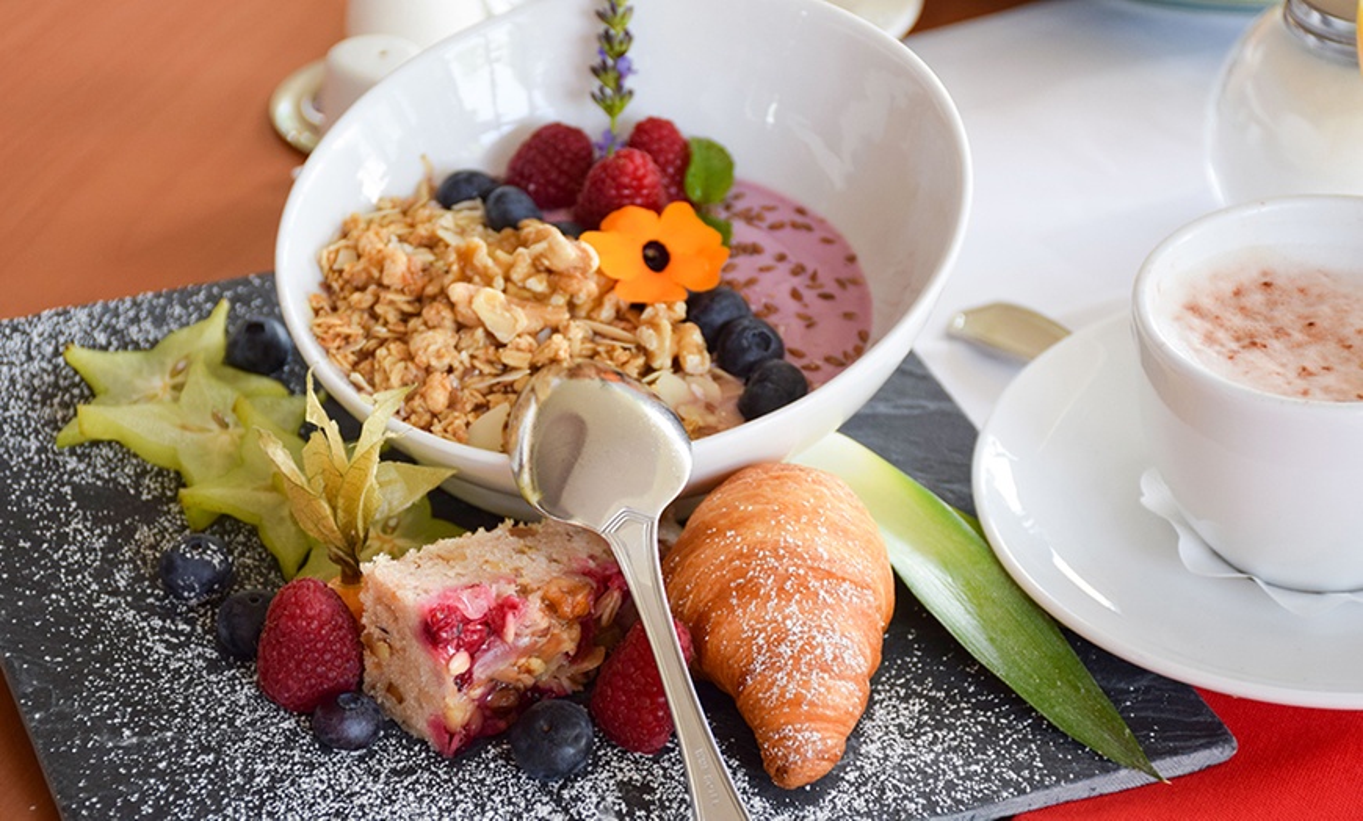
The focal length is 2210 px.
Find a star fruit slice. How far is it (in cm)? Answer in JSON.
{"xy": [160, 370], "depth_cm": 56.4}
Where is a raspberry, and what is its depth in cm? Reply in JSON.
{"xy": [635, 693], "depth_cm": 46.1}
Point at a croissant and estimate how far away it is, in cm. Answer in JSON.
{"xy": [785, 608], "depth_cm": 46.4}
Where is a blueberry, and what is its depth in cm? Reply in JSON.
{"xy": [552, 738], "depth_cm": 46.0}
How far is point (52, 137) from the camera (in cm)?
66.4
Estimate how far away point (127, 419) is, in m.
0.543
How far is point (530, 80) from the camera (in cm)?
61.1
